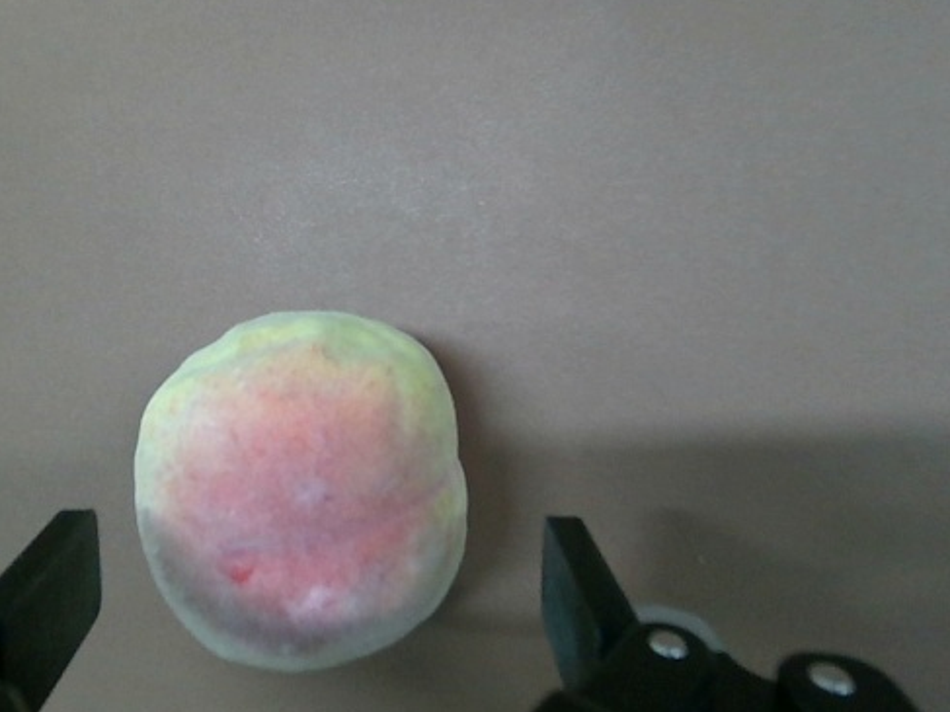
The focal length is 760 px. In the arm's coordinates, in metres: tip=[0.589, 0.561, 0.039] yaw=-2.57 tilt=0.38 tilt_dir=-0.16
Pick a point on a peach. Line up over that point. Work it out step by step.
Peach: pixel (303, 490)
Going straight down, the gripper lands at: (327, 531)
Offset right in the picture: about 0.005 m (as if seen from straight overhead; perspective puts the point's pixel left of the landing spot)
Offset up in the picture: about 0.013 m
Picture right, in the arm's axes = (cos(yaw), sin(yaw)) = (cos(-2.57), sin(-2.57)) = (-0.841, -0.541)
Picture up, in the arm's axes = (-sin(yaw), cos(yaw)) = (0.541, -0.841)
Move = offset right * picture right + offset up * picture up = 0.005 * (-0.841, -0.541) + 0.013 * (0.541, -0.841) = (0.003, -0.014) m
New position = tip + move = (0.589, 0.561) + (0.003, -0.014) = (0.592, 0.547) m
Length of the move = sqrt(0.003^2 + (-0.014)^2) = 0.014 m
Lined up already (within 0.02 m)? 0.014 < 0.02, so yes
